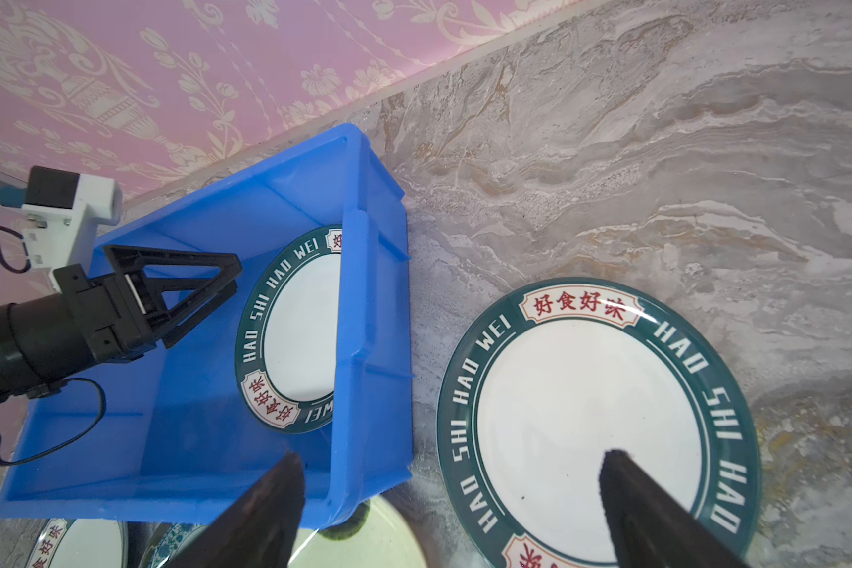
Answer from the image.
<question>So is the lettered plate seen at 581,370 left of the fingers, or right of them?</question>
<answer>Right</answer>
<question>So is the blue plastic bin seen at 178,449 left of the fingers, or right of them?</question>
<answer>Left</answer>
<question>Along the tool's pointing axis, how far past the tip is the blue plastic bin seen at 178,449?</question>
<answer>Approx. 17.7 cm</answer>
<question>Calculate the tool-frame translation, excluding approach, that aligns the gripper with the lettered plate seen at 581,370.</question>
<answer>9.1 cm right / 6.5 cm down</answer>
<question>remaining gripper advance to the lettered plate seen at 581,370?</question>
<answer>Approx. 11.3 cm</answer>
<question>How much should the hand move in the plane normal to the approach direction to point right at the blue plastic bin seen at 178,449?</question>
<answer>28.0 cm left / 21.7 cm down</answer>
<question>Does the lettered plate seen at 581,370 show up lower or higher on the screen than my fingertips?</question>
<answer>Higher</answer>
